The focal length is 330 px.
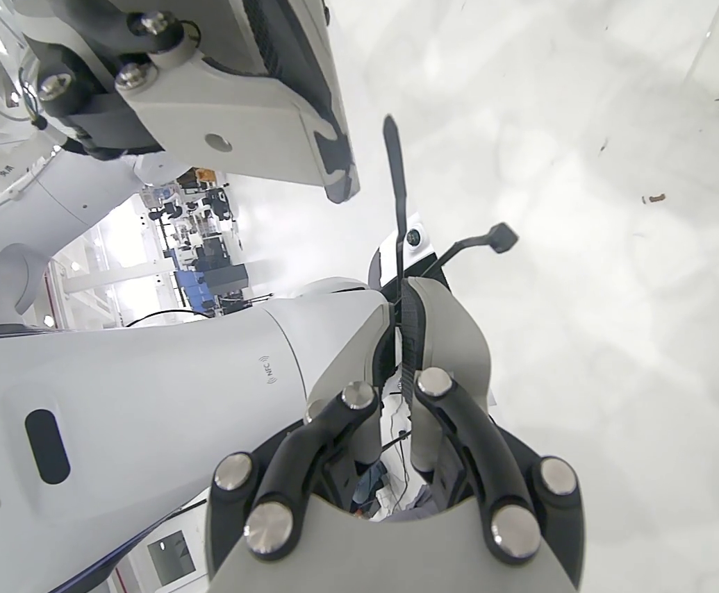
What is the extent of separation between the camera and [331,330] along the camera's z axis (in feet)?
1.697

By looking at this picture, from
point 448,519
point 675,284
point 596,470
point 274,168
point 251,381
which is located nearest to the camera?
point 448,519

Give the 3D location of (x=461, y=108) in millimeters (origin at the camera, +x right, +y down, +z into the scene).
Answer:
(89, -160, 275)

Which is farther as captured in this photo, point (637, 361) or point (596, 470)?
point (596, 470)

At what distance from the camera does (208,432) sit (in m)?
0.415

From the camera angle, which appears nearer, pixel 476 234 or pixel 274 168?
pixel 274 168

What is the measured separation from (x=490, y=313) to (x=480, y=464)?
262mm

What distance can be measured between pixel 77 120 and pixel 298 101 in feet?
0.214

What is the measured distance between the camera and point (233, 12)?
0.333 feet

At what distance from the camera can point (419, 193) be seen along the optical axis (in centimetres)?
35.3

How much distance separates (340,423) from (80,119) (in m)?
0.102

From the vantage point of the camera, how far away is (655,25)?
149mm

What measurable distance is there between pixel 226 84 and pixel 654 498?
1.095ft

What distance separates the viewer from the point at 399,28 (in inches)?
12.42

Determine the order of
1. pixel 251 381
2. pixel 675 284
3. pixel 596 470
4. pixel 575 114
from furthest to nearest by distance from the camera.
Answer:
1. pixel 251 381
2. pixel 596 470
3. pixel 575 114
4. pixel 675 284

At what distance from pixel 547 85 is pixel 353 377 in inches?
9.31

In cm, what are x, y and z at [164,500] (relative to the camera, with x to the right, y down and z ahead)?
(-21.7, 22.8, 37.0)

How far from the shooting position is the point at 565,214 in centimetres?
22.0

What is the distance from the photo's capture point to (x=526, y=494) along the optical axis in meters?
0.059

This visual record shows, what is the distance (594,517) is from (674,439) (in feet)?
0.388

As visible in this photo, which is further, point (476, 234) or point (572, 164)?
point (476, 234)

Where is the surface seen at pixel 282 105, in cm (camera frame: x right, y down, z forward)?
(-1.5, -3.8, 6.7)

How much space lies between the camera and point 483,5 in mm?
233
